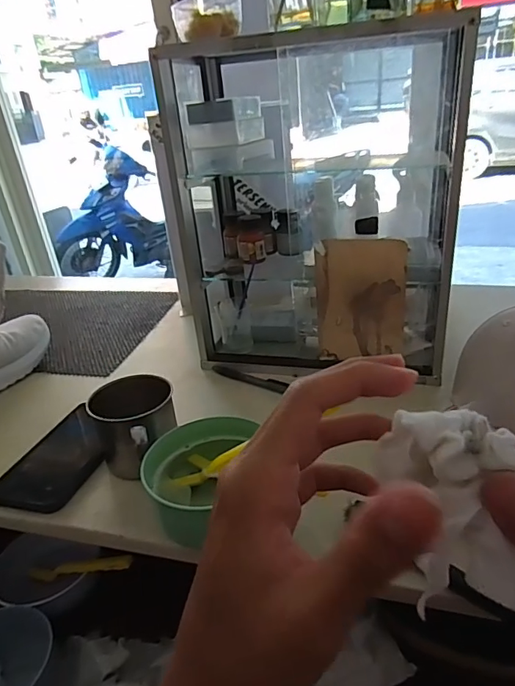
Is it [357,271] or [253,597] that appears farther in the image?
[357,271]

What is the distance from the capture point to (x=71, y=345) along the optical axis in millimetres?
726

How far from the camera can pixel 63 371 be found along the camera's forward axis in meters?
0.654

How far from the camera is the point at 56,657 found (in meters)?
0.440

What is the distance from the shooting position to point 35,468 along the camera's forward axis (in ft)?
1.483

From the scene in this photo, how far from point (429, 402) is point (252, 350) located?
0.241 m

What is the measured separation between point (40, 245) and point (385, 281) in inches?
72.19

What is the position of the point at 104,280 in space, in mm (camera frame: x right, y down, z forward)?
(-316, -128, 992)

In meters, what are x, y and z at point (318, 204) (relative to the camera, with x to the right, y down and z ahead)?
(0.085, -0.190, 0.651)

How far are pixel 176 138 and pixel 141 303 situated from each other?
1.263 ft

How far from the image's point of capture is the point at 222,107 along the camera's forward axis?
1.702 ft

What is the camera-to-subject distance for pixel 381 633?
1.374 ft

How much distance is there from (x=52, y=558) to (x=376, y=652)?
0.379 meters

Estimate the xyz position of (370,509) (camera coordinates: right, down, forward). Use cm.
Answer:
(3.4, 5.0, 13.9)

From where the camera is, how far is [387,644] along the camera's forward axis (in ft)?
1.362

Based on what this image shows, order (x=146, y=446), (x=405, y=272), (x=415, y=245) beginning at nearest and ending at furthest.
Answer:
(x=146, y=446)
(x=405, y=272)
(x=415, y=245)

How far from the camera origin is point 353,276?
1.694 feet

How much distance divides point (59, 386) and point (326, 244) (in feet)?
1.268

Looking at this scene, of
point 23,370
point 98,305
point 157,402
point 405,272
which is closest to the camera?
point 157,402

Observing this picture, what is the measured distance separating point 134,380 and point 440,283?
1.093ft

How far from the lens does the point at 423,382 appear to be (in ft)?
1.764

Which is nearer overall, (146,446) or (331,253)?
(146,446)

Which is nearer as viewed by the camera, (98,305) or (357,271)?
(357,271)
